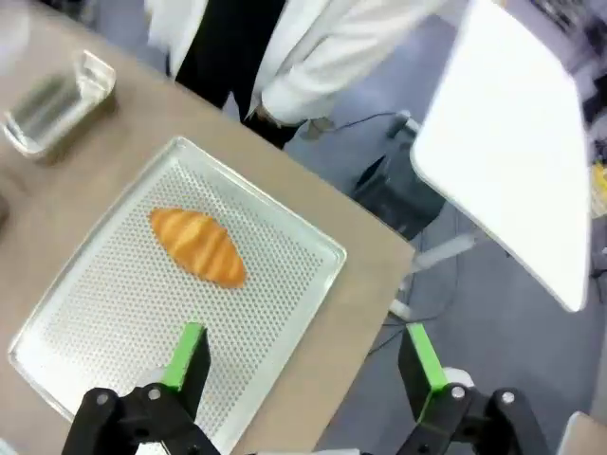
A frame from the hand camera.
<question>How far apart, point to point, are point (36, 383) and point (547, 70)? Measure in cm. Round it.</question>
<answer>About 170 centimeters.</answer>
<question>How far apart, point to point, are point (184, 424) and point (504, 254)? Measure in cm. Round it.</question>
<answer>About 210 centimeters.</answer>
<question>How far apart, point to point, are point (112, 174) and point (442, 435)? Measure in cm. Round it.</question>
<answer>About 50 centimeters.</answer>
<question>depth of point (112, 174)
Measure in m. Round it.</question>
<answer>About 0.44 meters.</answer>
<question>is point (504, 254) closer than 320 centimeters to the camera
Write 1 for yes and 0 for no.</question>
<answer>1</answer>
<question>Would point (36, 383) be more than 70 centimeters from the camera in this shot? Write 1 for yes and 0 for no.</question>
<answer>0</answer>
